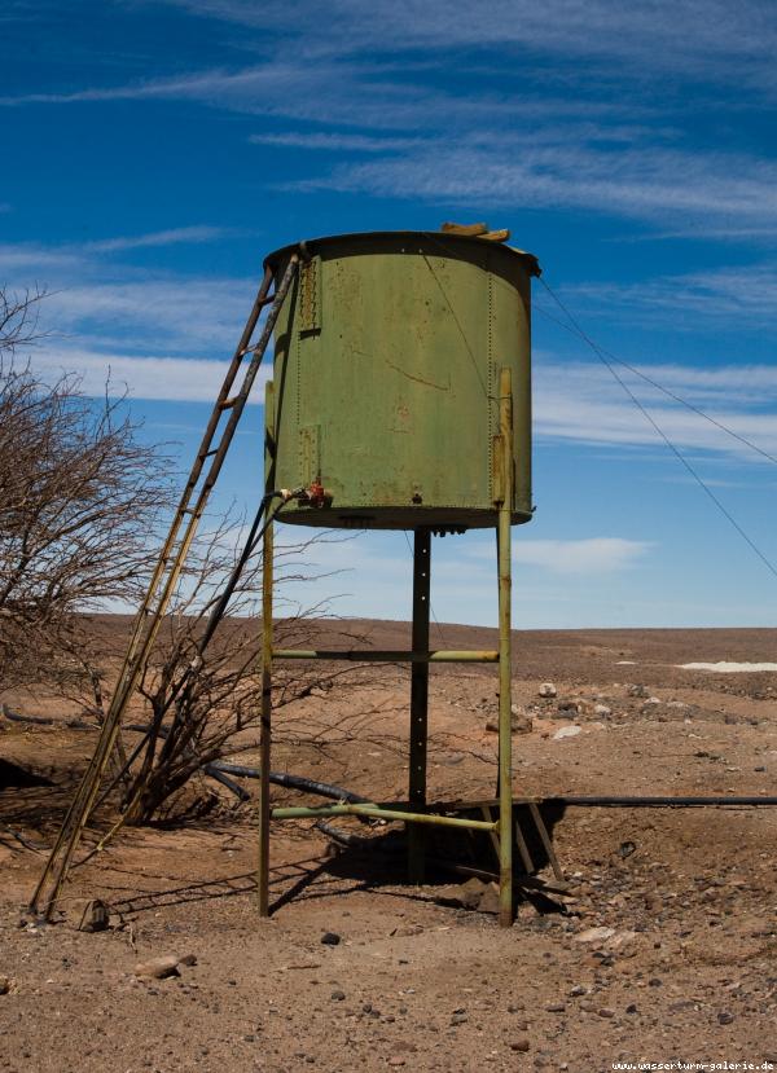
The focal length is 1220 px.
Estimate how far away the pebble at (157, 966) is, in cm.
701.2
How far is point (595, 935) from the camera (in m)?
8.047
